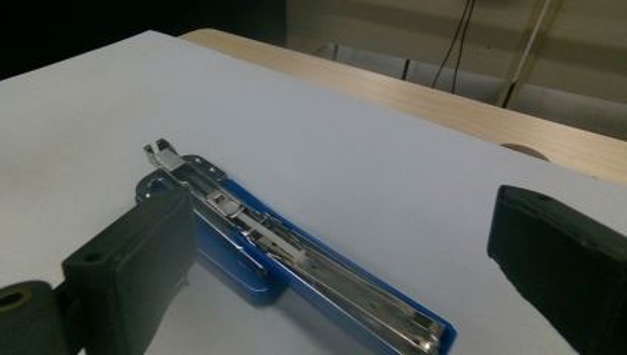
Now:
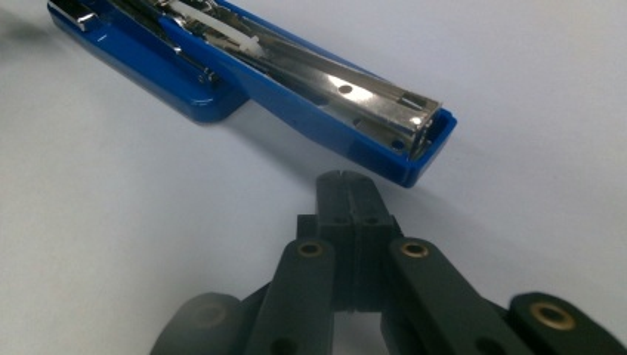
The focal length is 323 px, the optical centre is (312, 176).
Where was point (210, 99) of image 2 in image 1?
[265, 289]
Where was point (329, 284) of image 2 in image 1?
on the gripper
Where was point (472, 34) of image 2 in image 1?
[463, 212]
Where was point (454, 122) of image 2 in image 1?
[454, 333]
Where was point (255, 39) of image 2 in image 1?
[303, 252]
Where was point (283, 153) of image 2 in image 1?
[323, 333]
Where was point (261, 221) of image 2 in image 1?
out of view
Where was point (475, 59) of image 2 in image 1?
[468, 237]
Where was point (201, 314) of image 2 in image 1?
on the gripper
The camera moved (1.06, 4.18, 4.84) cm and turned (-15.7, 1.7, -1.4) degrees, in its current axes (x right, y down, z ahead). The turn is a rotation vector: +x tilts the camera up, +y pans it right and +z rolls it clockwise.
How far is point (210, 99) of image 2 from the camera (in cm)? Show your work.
Match in image 1: (265, 289)
Lens distortion: small
Corrected for the turn = (265, 289) rotated by (15.7, -1.7, 1.4) degrees = (256, 195)
Disparity in y = 195 - 99 = 96 px
Pixels from centre = 195 - 176 = 19 px
Depth = (focal length * move down - pixels from centre * move ahead) / disparity = (323 * 4.18 - 19 * 4.84) / 96 = (1350.14 - 91.96) / 96 = 1258.18 / 96 = 13.1 cm
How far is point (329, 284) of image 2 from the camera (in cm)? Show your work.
Match in image 1: it moves with the camera, so can't triangulate
Depth ≈ 5.8 cm
